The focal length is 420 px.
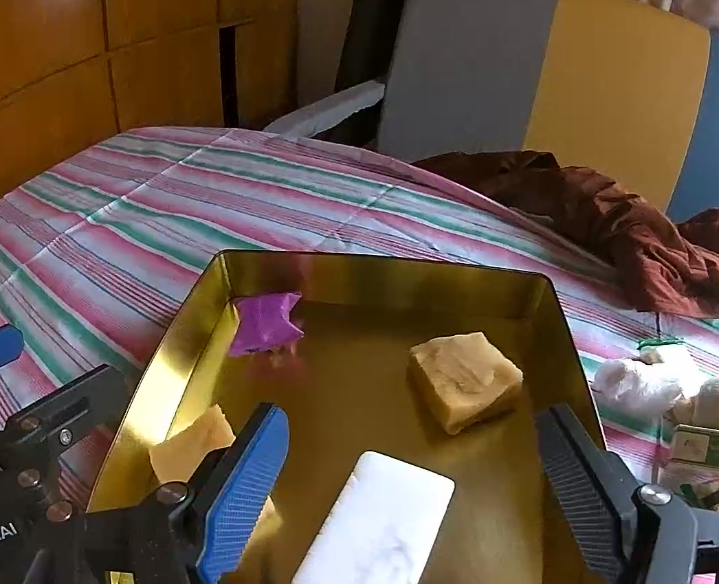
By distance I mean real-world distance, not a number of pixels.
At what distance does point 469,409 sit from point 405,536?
0.093 meters

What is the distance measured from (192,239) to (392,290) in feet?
0.794

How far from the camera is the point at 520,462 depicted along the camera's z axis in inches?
9.87

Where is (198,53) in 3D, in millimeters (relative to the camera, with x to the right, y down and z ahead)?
(-466, -653, 982)

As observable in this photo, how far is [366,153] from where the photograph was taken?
23.27 inches

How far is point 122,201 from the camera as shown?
1.701ft

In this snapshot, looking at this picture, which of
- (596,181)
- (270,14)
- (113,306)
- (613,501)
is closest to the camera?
(613,501)

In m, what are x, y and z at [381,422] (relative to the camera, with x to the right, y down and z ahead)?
(0.014, 0.089, 0.279)

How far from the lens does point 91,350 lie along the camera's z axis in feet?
1.056

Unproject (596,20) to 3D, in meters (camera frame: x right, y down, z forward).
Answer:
(0.507, -0.617, 0.689)

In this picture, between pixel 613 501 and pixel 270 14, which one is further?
pixel 270 14

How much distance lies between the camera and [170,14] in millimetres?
835

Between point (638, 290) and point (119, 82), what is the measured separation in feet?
3.594

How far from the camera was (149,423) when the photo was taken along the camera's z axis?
0.793 feet

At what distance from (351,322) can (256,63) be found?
118.6 centimetres

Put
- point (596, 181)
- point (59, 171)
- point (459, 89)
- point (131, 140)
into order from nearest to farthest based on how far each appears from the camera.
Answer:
point (596, 181) < point (59, 171) < point (131, 140) < point (459, 89)

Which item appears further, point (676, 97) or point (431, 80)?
point (431, 80)

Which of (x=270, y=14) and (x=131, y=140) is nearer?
(x=131, y=140)

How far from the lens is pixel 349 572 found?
0.177 metres

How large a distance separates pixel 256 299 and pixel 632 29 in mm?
953

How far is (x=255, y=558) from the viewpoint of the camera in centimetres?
20.7

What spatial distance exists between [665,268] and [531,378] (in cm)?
20.8

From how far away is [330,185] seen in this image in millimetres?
534
